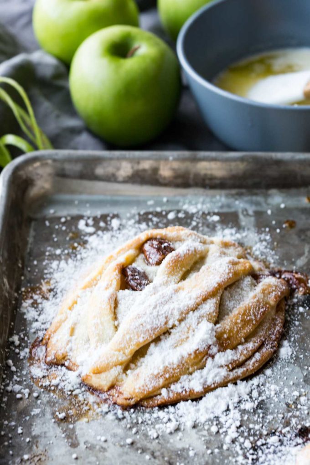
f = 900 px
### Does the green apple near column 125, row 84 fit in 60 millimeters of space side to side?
No

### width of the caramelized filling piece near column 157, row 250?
roughly 16 millimeters

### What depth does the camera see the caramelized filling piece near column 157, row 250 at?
Estimated at 474 millimeters.

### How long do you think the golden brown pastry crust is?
Best guess, 125 millimeters.

